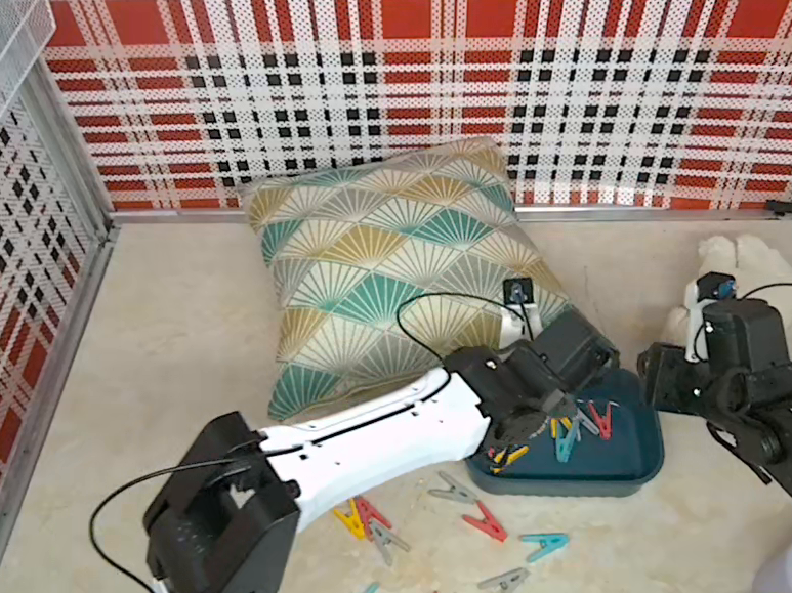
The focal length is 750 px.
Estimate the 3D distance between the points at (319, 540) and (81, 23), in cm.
74.7
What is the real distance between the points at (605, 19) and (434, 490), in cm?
66.8
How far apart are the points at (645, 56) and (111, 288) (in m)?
0.88
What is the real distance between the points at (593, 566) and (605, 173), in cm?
64.7
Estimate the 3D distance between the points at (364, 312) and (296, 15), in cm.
42.0
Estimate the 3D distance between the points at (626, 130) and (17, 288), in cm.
93.1
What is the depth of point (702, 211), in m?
1.28
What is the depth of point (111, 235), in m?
1.25
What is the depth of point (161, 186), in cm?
125.8
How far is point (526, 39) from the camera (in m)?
1.05
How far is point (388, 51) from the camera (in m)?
1.06
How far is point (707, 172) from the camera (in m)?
1.25
